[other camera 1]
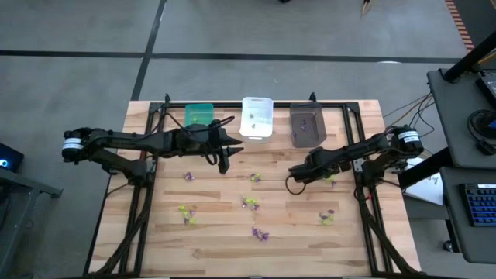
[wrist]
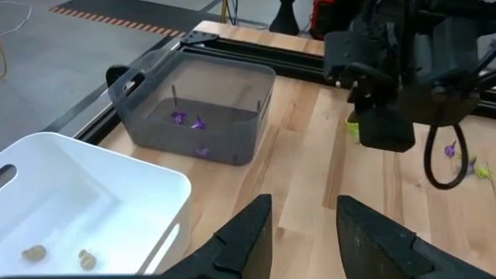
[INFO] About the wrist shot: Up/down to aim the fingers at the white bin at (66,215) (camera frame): Down
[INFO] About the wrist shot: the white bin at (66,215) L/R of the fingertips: Left
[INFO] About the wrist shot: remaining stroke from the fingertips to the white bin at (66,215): 21 cm
